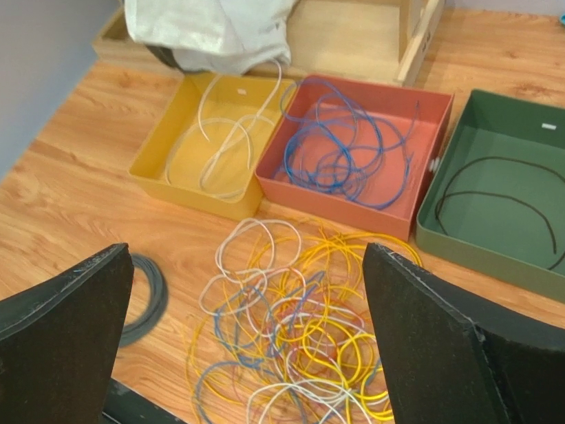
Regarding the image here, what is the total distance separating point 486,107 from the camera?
1.827ft

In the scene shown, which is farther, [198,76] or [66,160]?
[66,160]

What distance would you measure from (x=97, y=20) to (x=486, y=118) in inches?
28.29

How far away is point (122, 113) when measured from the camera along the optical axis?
746mm

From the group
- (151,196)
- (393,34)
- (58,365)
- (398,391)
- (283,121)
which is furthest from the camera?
(393,34)

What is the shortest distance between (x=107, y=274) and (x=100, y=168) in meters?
0.628

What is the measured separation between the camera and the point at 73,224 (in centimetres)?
64.7

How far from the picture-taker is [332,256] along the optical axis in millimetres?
544

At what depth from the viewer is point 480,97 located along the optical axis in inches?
21.62

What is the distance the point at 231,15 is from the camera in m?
0.704

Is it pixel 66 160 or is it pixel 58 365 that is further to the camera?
pixel 66 160

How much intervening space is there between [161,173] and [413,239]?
0.370 meters

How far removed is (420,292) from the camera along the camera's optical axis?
0.335 feet

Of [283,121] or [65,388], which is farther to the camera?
[283,121]

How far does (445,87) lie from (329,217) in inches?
10.26

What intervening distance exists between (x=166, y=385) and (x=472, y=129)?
494mm

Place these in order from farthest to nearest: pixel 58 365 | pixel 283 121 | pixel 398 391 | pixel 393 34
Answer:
pixel 393 34 > pixel 283 121 > pixel 398 391 > pixel 58 365

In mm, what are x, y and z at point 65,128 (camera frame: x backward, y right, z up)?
(-757, -386, 149)

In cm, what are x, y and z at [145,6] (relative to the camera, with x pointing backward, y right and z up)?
(-49.6, -15.8, 23.7)

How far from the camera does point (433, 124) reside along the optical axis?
605 millimetres

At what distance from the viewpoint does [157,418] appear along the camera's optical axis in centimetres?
49.4

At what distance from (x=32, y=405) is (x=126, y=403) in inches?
19.26

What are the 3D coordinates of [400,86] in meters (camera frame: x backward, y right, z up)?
(-0.587, 0.153, 0.164)
